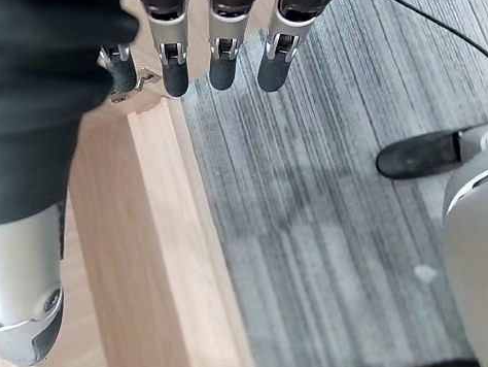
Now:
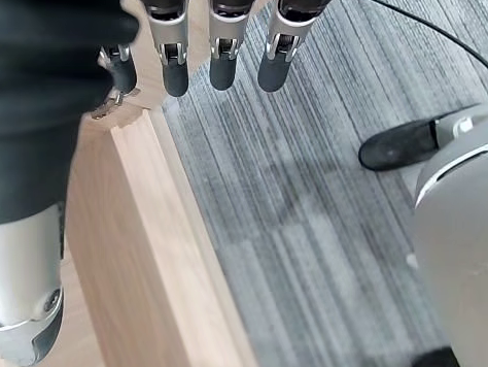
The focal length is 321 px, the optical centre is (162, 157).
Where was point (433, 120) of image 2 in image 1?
[457, 132]
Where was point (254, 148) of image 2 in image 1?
[270, 146]
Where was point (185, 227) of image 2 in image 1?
[194, 218]
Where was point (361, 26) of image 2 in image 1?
[392, 31]
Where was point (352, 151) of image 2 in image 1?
[369, 157]
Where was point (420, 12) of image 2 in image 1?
[454, 23]
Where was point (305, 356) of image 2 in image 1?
[302, 357]
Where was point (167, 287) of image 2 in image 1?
[170, 275]
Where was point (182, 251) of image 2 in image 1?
[189, 241]
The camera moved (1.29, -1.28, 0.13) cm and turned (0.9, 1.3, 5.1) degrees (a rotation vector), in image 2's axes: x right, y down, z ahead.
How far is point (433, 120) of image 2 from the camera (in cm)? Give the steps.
Match in image 1: (457, 132)
Lens distortion: small
Corrected for the turn = (457, 132) rotated by (-0.9, -1.3, -5.1) degrees = (440, 112)
Shift in y = 112 - 120 = -8 px, too small to triangulate
Depth ≈ 49.3 cm
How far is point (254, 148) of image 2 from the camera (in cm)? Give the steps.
Match in image 1: (270, 146)
Lens distortion: small
Corrected for the turn = (270, 146) rotated by (-0.9, -1.3, -5.1) degrees = (261, 142)
Shift in x = 261 - 254 = 7 px, too small to triangulate
Depth ≈ 65.4 cm
